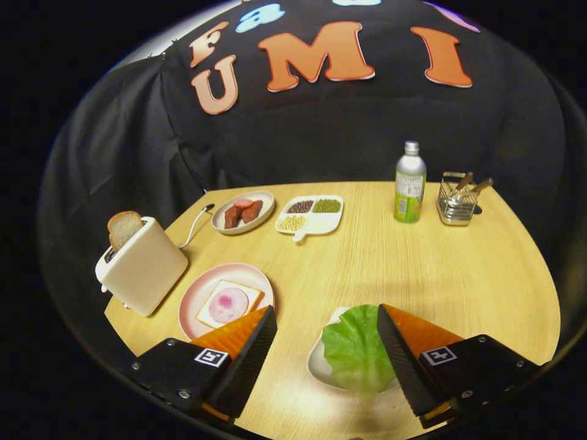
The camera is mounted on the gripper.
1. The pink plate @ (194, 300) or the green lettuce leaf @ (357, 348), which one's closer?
the green lettuce leaf
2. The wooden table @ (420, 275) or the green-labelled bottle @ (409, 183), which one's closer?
the wooden table
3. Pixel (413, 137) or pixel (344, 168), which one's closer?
pixel (413, 137)
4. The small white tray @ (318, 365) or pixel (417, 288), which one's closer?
the small white tray @ (318, 365)
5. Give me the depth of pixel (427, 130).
0.461 m
